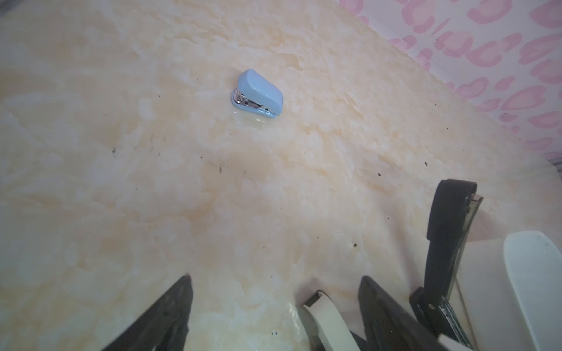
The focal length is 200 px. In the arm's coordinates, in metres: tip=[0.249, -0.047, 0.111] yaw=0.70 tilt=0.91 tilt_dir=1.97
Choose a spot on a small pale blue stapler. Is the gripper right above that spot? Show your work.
Small pale blue stapler: at (256, 96)
Going straight down, the gripper lands at: (231, 274)
Error right in the picture ≈ 0.009 m
Error up in the picture ≈ 0.172 m
Picture right, in the arm's axes = (cos(yaw), sin(yaw)) = (cos(0.70), sin(0.70)) = (0.765, 0.644)
Picture up, in the arm's axes = (-sin(yaw), cos(yaw)) = (-0.644, 0.765)
Move = error right × picture right + error up × picture up = 0.009 × (0.765, 0.644) + 0.172 × (-0.644, 0.765) = (-0.104, 0.137) m
Goal = tip + move = (0.249, -0.047) + (-0.104, 0.137) = (0.145, 0.090) m
Length of the move = √((-0.104)² + 0.137²) = 0.172 m
Lined up (within 0.02 m)? 0.172 ≥ 0.02, so no
